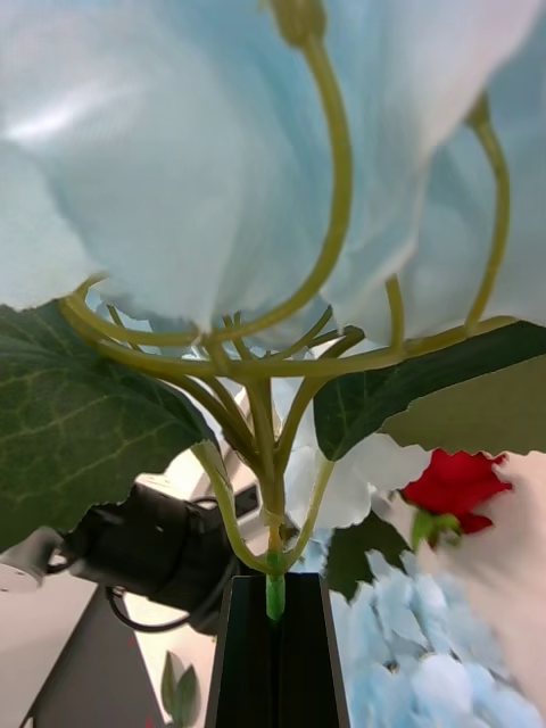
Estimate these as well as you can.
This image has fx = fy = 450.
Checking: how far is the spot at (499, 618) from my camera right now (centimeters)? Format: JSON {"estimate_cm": 30}
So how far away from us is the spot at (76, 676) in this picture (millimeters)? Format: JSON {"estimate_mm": 2374}
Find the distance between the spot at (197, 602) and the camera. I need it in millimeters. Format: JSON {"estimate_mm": 384}
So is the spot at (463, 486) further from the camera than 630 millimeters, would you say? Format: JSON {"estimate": false}
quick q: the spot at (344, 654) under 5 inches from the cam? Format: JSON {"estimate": false}
